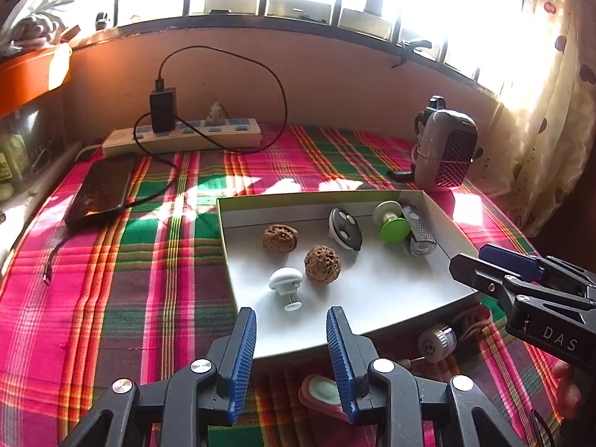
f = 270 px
Input: How far should the jaws open to grab the wrinkled brown walnut seen at (322, 263)? Measure in inches.
Output: 1.2 inches
Input: The wrinkled brown walnut seen at (322, 263) is how far from the camera? Measure in inches.
Output: 7.8 inches
